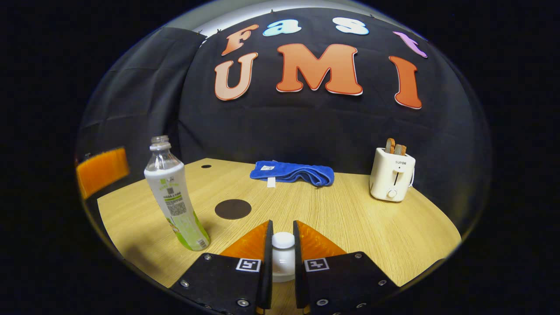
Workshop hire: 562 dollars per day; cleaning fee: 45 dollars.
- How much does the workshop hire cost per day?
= 562 dollars
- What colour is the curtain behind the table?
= Black
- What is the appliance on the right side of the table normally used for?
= It is a toaster, normally used for toasting slices of bread.
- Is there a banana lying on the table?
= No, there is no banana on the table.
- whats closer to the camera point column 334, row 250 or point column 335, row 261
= point column 335, row 261
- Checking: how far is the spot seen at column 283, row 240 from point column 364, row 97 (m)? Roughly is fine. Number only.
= 0.60
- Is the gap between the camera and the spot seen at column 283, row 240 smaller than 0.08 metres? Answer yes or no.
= no
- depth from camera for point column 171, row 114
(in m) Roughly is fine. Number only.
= 0.68
